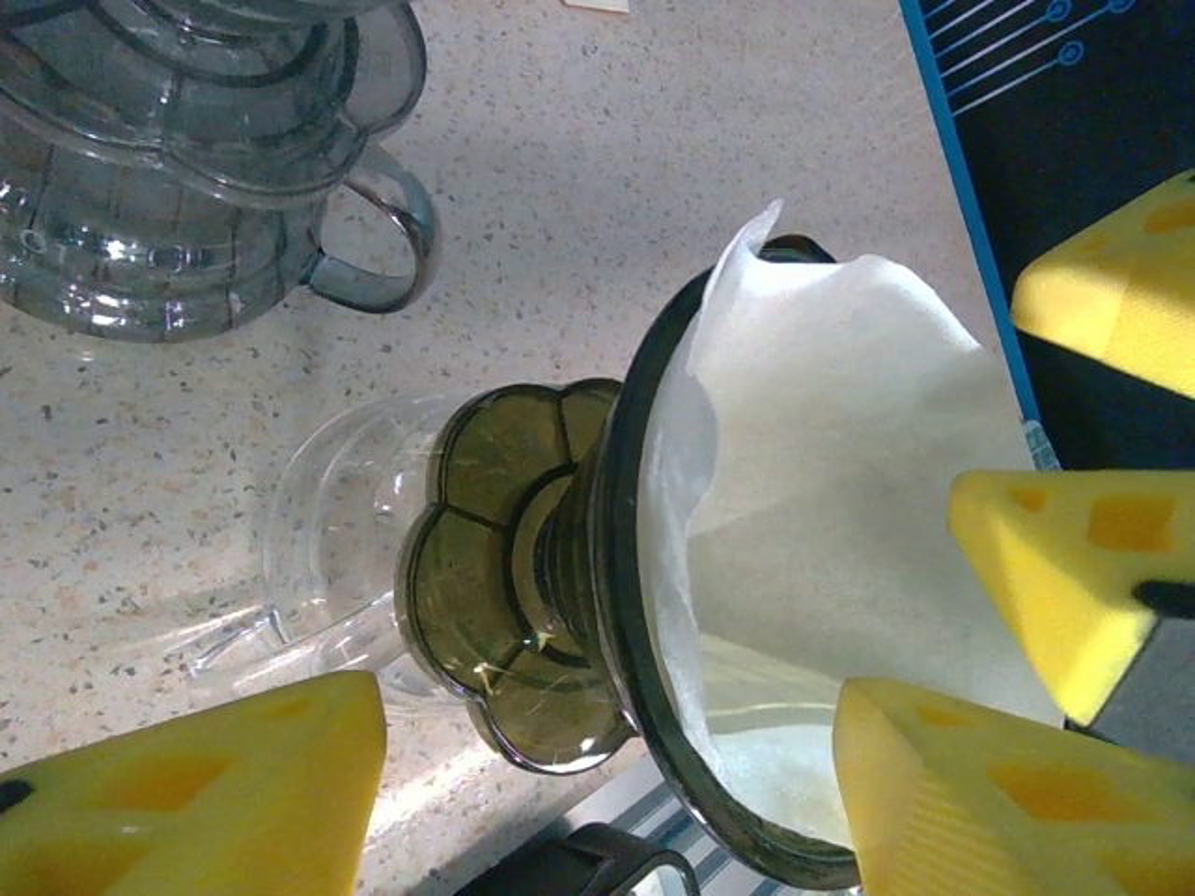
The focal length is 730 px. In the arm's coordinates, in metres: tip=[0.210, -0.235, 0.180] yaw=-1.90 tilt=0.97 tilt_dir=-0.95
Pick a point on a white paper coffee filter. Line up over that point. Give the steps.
White paper coffee filter: at (787, 574)
Going straight down, the gripper lands at: (607, 713)
Error right in the image ≈ 0.067 m
Error up in the image ≈ 0.024 m
Image right, in the arm's axes = (cos(yaw), sin(yaw)) = (cos(-1.90), sin(-1.90)) = (-0.323, -0.946)
Image up, in the arm's axes = (-sin(yaw), cos(yaw)) = (0.946, -0.323)
Move = error right × image right + error up × image up = 0.067 × (-0.323, -0.946) + 0.024 × (0.946, -0.323) = (0.001, -0.071) m
New position = tip + move = (0.210, -0.235) + (0.001, -0.071) = (0.211, -0.306) m
Length of the move = √(0.001² + (-0.071)²) = 0.071 m
Lined up already (within 0.02 m)? 0.071 ≥ 0.02, so no
